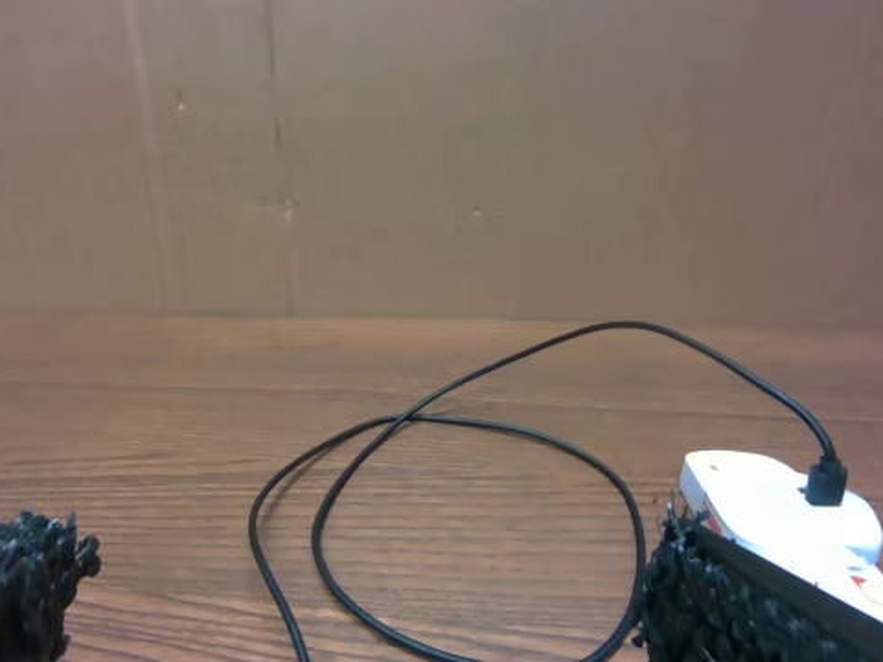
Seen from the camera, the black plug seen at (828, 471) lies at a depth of 27.4 centimeters.
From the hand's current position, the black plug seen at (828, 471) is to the right.
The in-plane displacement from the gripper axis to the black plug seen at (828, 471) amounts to 21.3 centimeters to the right and 10.3 centimeters down.
